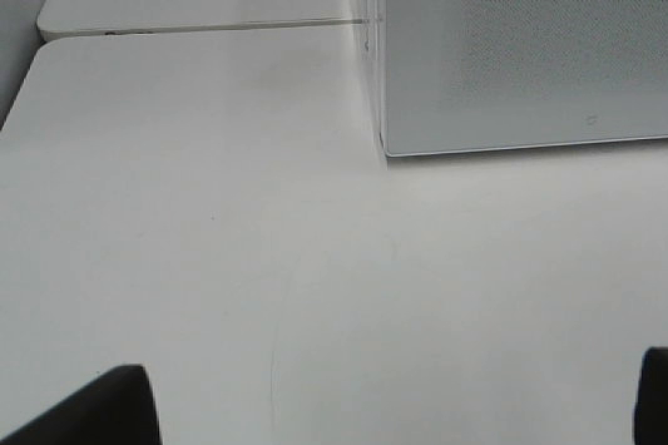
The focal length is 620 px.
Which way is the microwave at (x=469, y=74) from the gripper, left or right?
Aligning the TCP with the microwave at (x=469, y=74) requires a shift to the right.
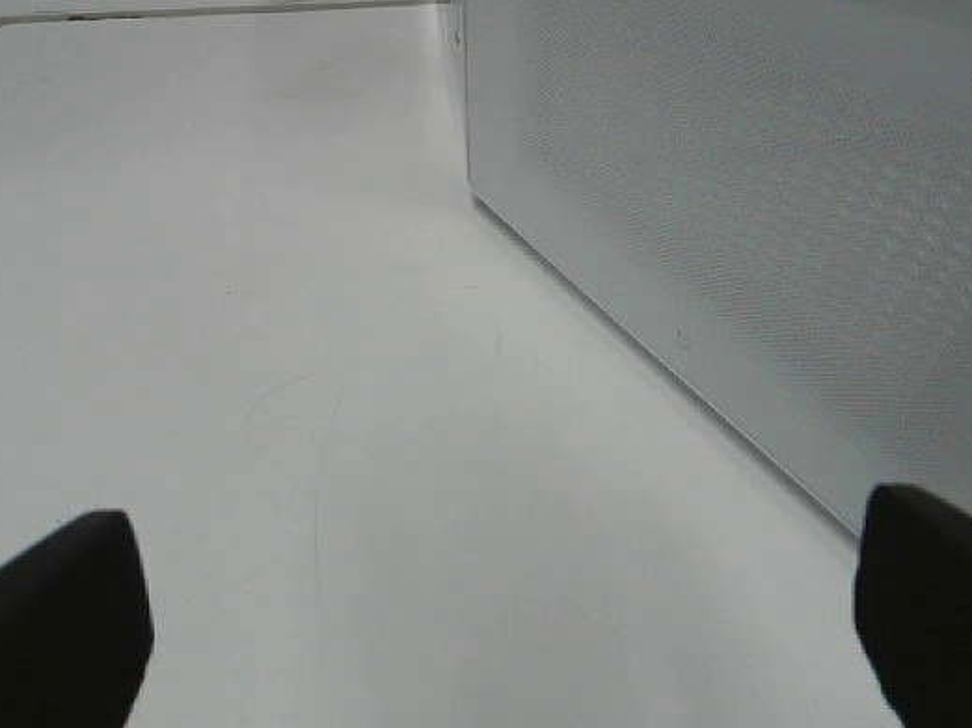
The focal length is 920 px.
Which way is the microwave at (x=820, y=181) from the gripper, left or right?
Aligning the TCP with the microwave at (x=820, y=181) requires a shift to the right.
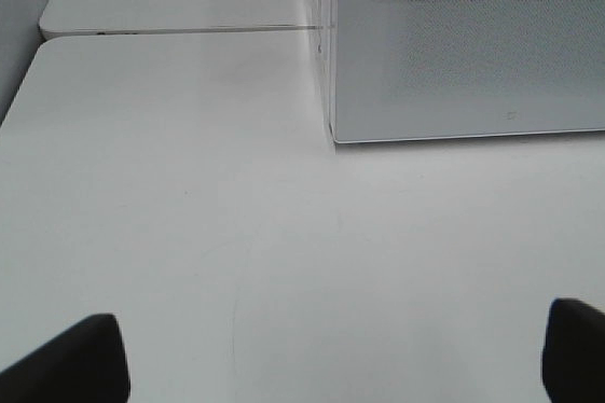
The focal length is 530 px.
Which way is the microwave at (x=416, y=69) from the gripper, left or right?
Aligning the TCP with the microwave at (x=416, y=69) requires a shift to the right.
